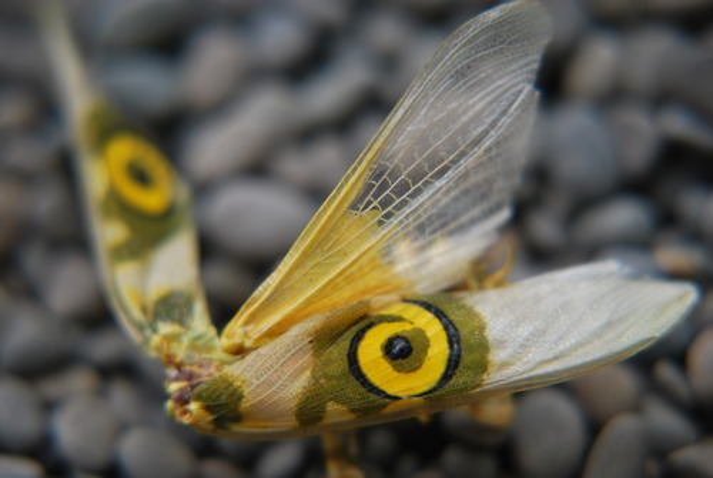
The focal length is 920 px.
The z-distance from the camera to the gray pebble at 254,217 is 0.083 metres.
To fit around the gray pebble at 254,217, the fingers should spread 0.010 metres.
